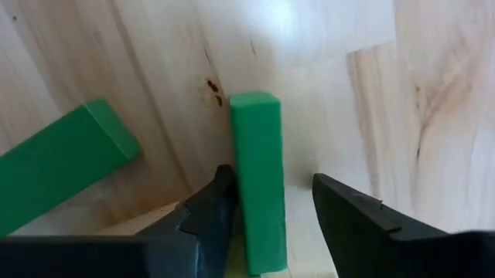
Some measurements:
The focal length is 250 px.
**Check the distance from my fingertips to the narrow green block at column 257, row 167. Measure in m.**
The gap is 0.032 m.

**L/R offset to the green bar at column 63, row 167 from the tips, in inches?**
Approximately 3.0 in left.

